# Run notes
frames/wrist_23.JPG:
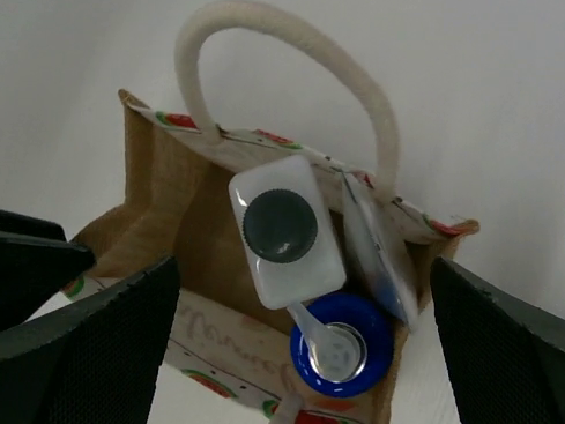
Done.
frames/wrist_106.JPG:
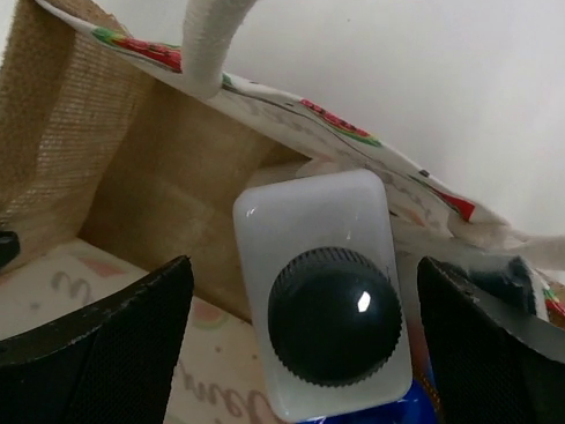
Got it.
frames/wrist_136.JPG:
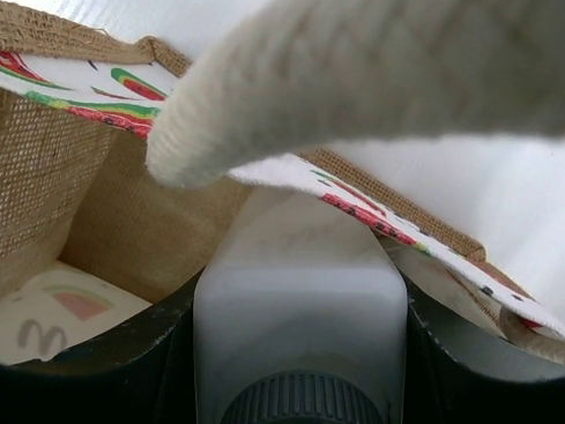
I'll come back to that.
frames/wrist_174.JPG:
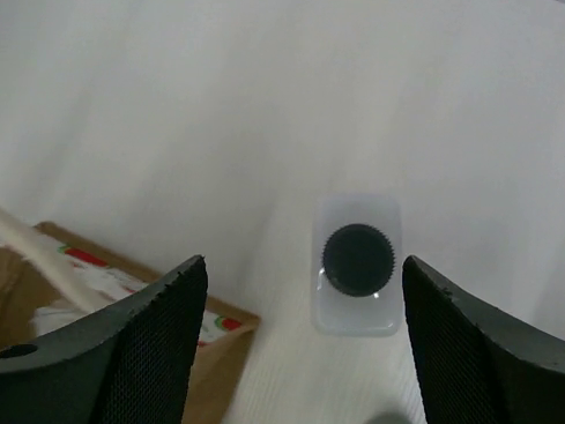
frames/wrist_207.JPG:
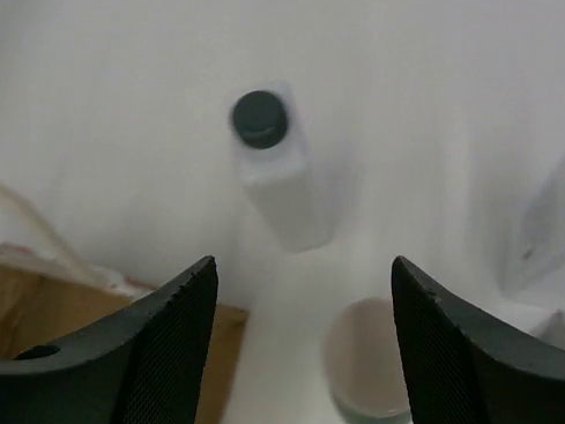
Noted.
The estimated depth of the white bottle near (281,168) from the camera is 280 mm.
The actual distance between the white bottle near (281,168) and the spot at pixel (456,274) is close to 208 mm.
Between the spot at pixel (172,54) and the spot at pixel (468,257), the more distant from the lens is the spot at pixel (172,54).
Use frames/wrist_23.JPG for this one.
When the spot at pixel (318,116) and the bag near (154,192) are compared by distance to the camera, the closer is the bag near (154,192).
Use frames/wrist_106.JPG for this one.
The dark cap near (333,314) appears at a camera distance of 112 mm.
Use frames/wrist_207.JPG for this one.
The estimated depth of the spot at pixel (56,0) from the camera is 606 mm.
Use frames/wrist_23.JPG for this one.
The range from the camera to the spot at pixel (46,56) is 473 mm.
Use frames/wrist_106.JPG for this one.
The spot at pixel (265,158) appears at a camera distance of 281 mm.
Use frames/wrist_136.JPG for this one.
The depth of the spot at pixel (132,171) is 242 mm.
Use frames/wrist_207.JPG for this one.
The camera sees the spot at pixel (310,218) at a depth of 351 mm.
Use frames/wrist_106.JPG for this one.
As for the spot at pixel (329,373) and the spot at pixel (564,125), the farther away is the spot at pixel (564,125).
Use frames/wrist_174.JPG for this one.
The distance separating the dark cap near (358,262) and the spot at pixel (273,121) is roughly 236 mm.
